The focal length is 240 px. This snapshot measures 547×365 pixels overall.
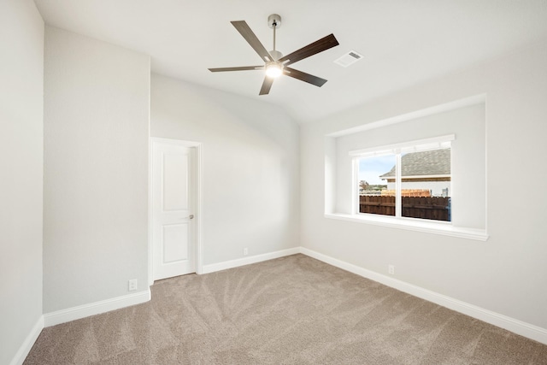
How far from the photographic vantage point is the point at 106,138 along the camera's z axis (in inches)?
108

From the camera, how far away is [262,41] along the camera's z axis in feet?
8.66

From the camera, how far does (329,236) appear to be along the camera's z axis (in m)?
4.48

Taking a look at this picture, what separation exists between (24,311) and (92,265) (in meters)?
0.67

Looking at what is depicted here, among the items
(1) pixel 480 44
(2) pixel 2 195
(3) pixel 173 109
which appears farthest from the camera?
(3) pixel 173 109

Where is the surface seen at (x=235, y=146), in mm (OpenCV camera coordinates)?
(-681, -642, 4246)

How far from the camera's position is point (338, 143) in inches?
188

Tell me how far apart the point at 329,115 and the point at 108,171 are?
360 centimetres

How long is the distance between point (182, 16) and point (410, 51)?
2.49 metres

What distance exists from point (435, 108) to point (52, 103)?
4.49 metres

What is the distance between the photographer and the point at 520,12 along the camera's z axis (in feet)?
6.75

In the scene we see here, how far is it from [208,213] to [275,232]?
4.78 ft

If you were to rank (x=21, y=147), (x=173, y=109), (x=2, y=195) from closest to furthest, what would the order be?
(x=2, y=195)
(x=21, y=147)
(x=173, y=109)

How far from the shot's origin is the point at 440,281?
115 inches

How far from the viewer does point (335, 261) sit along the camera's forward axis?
4309 millimetres

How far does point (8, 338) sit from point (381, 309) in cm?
340

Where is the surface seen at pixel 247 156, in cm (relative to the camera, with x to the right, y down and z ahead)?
(-48, -47, 439)

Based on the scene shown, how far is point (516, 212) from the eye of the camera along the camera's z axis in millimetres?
2387

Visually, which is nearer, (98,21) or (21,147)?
(21,147)

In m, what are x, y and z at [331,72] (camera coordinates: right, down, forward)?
(0.80, -1.53, 3.29)

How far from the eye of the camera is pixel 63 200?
2535 millimetres

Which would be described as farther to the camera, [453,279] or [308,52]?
[453,279]

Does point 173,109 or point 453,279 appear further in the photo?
point 173,109
